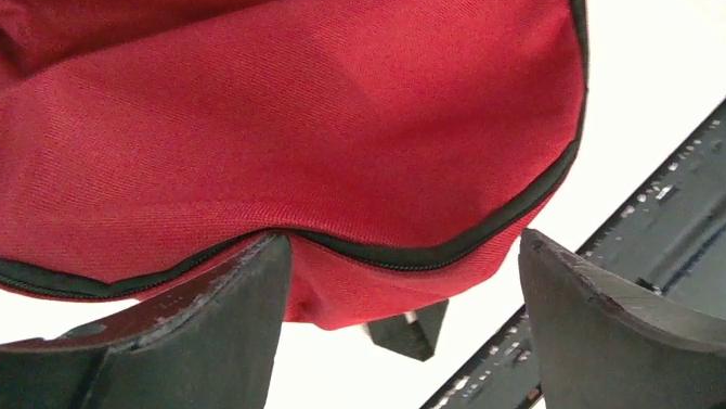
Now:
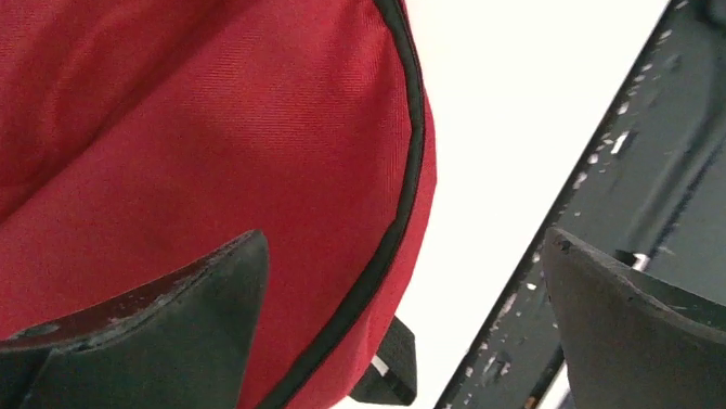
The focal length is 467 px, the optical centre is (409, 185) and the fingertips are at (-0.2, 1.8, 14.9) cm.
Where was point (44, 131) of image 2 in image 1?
out of view
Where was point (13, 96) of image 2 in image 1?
out of view
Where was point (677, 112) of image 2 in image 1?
[709, 183]
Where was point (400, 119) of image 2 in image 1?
[572, 82]
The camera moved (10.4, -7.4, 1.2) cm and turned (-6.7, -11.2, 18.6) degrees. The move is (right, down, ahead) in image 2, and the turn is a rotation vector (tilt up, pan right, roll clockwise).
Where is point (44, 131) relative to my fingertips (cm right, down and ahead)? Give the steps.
Same point in image 1: out of view, so can't triangulate
Estimated depth ~ 21.7 cm
Right of the camera ~ -17.2 cm
Down from the camera ~ -2.5 cm
From the fingertips = (right, down, depth) - fingertips = (-17.2, -2.5, 21.7) - (-0.2, 1.8, 14.9) = (-17.0, -4.3, 6.8) cm
Would the fingertips close on that exact spot? no
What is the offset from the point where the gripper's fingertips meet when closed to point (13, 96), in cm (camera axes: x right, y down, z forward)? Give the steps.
Same point in image 1: out of view, so can't triangulate
Estimated depth ~ 20.8 cm
Right of the camera ~ -17.9 cm
Down from the camera ~ -4.0 cm
From the fingertips = (right, down, depth) - fingertips = (-17.9, -4.0, 20.8) - (-0.2, 1.8, 14.9) = (-17.7, -5.8, 5.9) cm
Would the fingertips close on that exact spot? no
